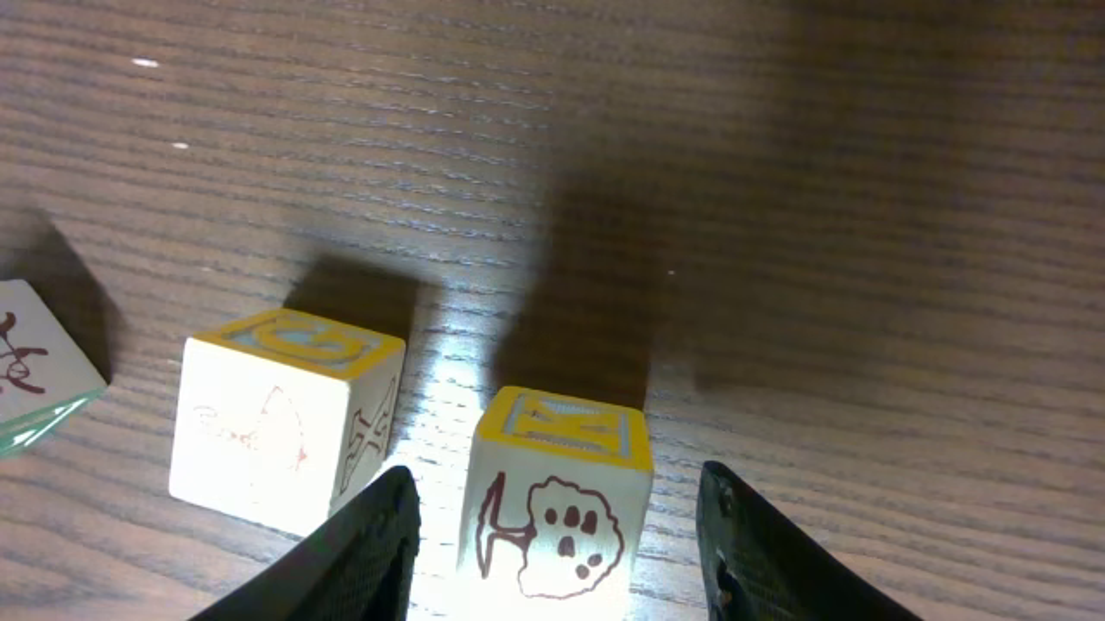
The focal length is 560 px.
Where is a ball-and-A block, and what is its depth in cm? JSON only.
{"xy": [558, 489], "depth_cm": 8.9}
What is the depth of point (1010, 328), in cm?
10.9
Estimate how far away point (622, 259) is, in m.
0.113
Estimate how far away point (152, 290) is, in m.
0.124
